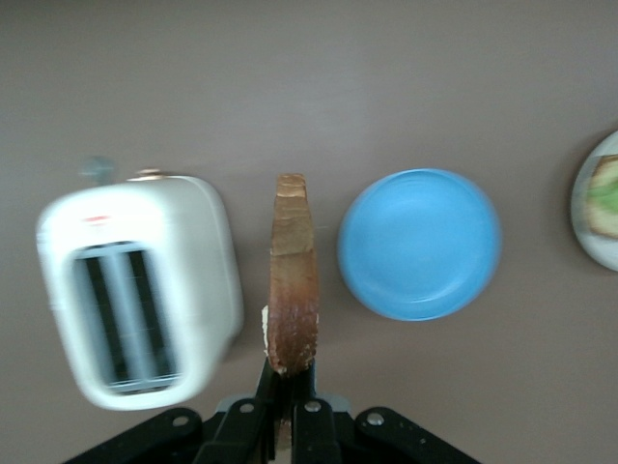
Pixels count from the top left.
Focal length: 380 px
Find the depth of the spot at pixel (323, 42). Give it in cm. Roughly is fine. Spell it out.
Forty-five centimetres.

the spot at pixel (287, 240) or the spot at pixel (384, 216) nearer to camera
The spot at pixel (287, 240).

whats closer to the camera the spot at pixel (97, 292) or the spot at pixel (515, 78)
The spot at pixel (97, 292).

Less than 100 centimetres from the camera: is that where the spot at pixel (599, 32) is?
Yes.

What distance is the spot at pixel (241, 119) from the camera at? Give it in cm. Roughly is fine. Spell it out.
Forty-seven centimetres.

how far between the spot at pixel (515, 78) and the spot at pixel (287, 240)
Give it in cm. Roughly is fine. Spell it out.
Forty-four centimetres.

